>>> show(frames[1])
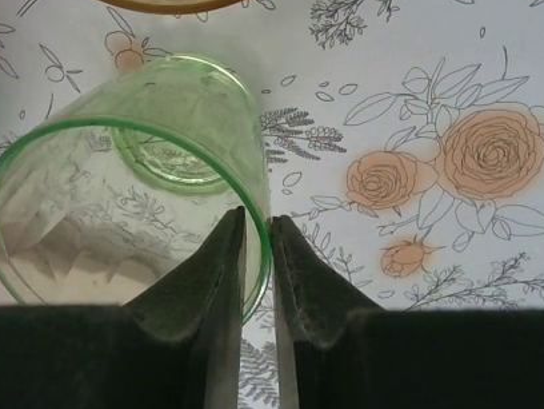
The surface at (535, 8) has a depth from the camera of 6.5 inches.
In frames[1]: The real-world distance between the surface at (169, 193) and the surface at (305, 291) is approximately 4.5 inches.
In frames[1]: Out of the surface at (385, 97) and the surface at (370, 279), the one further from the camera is the surface at (370, 279).
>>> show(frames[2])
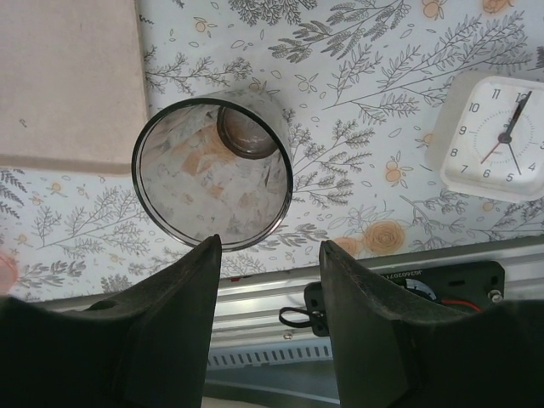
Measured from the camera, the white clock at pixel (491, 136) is 9.8 inches away.
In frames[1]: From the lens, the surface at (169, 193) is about 7.7 inches away.
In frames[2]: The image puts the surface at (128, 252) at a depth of 14.5 inches.
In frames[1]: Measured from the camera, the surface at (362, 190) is 8.1 inches away.
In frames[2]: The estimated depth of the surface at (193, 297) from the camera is 3.9 inches.
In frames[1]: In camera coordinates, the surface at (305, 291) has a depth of 3.6 inches.
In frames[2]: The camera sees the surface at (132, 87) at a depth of 11.3 inches.
